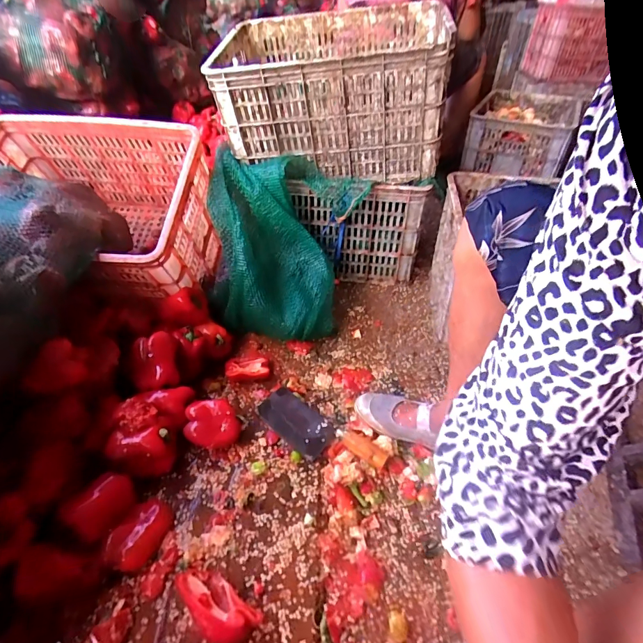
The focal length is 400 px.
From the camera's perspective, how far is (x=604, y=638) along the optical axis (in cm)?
28.1

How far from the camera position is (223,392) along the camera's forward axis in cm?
81.7

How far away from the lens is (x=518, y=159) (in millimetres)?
1429

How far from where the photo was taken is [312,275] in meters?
0.965

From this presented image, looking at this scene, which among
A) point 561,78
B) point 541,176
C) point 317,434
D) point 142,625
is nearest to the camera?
point 142,625

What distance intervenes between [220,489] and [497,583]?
20.19 inches

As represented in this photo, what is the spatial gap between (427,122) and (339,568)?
2.824 ft

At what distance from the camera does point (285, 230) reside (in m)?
0.947

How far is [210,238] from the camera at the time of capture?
106.4cm

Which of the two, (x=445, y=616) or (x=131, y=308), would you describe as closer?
(x=445, y=616)

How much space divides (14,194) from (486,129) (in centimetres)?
144.2

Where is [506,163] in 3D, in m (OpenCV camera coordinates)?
(0.679, -0.580, 1.455)

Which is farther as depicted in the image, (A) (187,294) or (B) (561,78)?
(B) (561,78)

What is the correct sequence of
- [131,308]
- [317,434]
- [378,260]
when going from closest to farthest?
[317,434], [131,308], [378,260]

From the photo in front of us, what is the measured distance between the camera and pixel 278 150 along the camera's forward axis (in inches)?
37.95

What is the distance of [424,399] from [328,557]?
36.5 cm

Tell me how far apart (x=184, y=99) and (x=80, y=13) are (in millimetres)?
849

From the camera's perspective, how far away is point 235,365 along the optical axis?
868 mm

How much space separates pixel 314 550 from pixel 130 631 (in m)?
0.254

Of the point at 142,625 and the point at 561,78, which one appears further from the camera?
the point at 561,78

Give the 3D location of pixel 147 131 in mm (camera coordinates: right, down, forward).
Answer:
(-395, -431, 900)

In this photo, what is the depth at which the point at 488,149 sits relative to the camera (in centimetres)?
146.2

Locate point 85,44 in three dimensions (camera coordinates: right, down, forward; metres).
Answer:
(-0.691, -0.812, 1.161)
